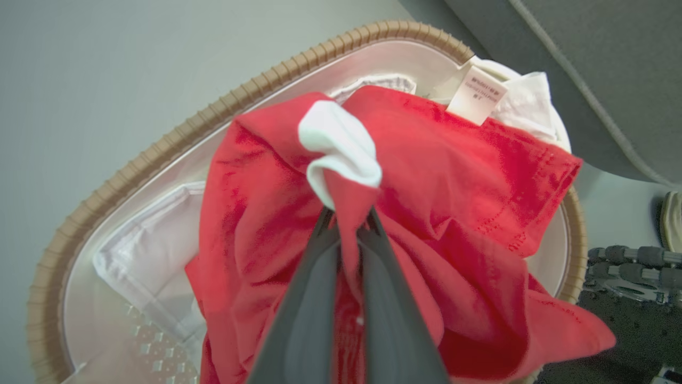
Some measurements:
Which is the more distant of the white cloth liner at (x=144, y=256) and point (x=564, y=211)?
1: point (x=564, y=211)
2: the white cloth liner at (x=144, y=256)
1
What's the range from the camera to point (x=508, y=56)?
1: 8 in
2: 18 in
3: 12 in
3
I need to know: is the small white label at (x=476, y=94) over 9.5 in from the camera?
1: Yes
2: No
2
